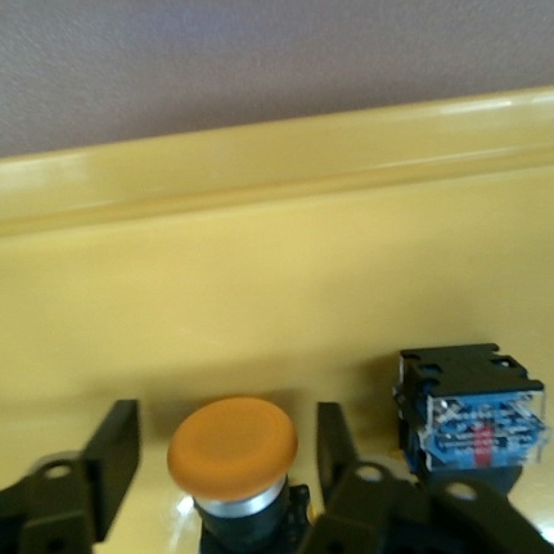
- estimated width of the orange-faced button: 4 centimeters
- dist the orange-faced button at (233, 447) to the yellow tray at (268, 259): 6 centimeters
